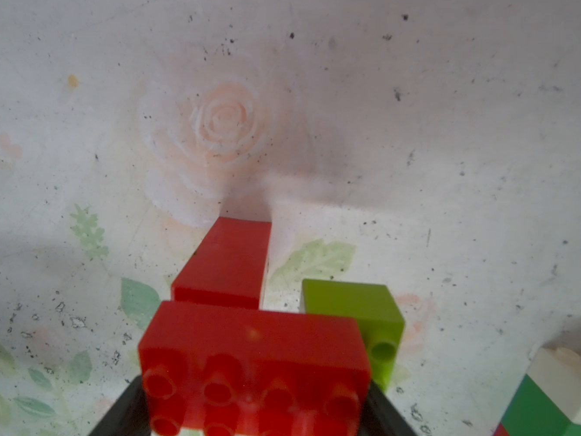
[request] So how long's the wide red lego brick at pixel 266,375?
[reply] close to 6.2 cm
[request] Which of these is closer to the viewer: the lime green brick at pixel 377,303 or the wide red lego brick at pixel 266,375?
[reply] The wide red lego brick, by the look of it.
